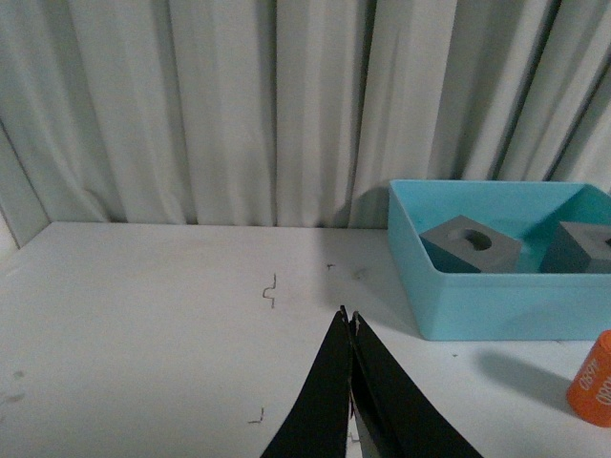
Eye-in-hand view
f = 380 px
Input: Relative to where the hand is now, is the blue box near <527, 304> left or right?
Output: right
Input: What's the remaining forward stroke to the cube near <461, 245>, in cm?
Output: 30.7 centimetres
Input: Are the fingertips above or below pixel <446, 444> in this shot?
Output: above
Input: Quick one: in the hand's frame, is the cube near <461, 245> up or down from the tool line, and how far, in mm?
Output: down: 168 millimetres
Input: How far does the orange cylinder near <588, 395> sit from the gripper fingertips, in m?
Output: 0.378 metres
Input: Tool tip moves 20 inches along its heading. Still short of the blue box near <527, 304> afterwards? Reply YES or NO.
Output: NO
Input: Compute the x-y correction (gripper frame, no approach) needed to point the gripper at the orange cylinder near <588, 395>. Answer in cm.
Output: right: 25.5 centimetres, then down: 23.6 centimetres
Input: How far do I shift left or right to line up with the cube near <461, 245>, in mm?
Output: right: 178 millimetres
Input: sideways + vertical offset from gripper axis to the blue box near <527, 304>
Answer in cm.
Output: right: 22.7 centimetres, then down: 19.5 centimetres
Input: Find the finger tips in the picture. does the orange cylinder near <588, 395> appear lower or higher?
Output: lower
